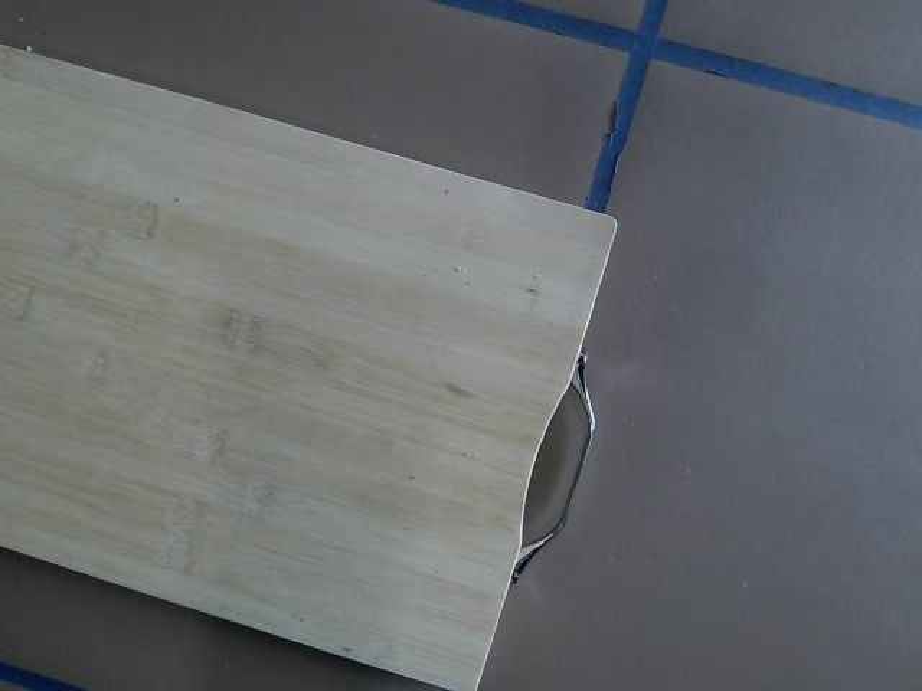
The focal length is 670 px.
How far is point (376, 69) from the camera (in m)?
0.330
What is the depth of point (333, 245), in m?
0.323
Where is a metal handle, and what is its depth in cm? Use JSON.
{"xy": [578, 382], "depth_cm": 32.5}
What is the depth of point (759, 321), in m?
0.323
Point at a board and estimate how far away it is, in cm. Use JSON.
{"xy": [290, 344], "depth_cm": 32.5}
